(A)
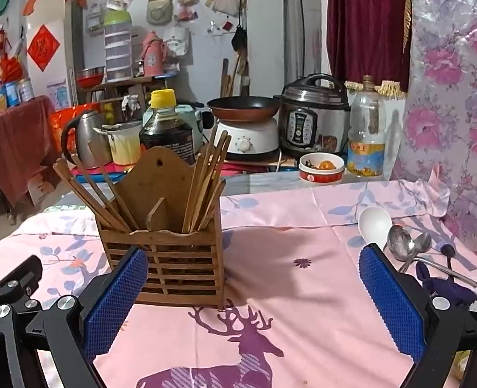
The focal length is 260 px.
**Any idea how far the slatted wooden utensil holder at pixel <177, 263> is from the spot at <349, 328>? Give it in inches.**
It's about 8.6 inches.

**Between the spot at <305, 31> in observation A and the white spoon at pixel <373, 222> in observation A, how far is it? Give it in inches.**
Around 81.4 inches, point to point.

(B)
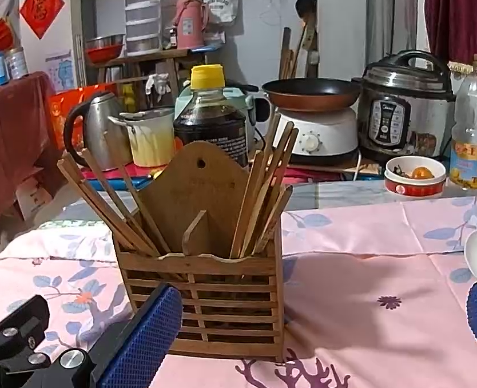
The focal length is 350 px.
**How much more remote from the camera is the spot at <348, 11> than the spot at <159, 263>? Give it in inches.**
Roughly 63.0 inches farther from the camera.

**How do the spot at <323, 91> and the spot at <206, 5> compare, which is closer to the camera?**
It looks like the spot at <323, 91> is nearer.

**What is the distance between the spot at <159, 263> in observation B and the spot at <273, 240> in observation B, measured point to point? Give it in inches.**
About 4.0 inches apart.

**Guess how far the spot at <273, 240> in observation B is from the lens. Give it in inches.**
The spot at <273, 240> in observation B sits about 10.9 inches away.

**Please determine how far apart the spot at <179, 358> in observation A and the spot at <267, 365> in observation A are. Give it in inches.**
That's roughly 3.8 inches.

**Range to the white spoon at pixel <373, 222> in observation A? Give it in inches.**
16.9 inches or so.

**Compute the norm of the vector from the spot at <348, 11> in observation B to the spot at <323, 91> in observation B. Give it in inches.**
Around 53.1 inches.

